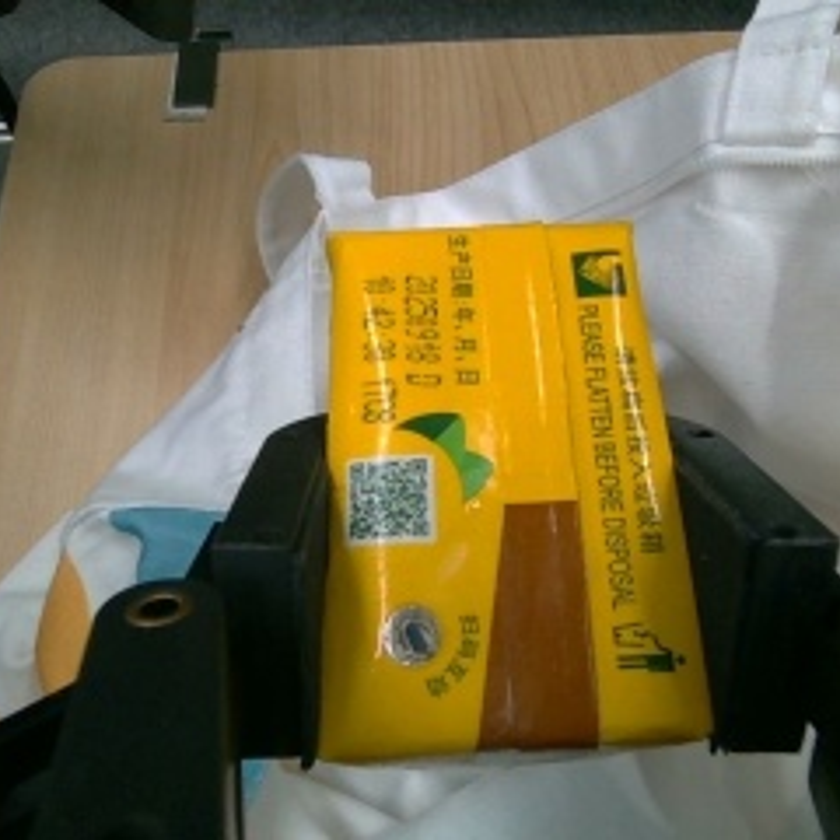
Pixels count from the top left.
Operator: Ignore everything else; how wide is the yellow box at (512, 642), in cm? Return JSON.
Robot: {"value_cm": 4}
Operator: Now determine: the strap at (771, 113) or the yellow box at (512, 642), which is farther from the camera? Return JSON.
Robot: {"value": "strap"}
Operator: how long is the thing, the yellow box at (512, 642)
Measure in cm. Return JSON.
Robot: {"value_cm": 6}
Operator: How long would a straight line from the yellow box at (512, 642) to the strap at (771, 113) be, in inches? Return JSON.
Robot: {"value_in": 7}
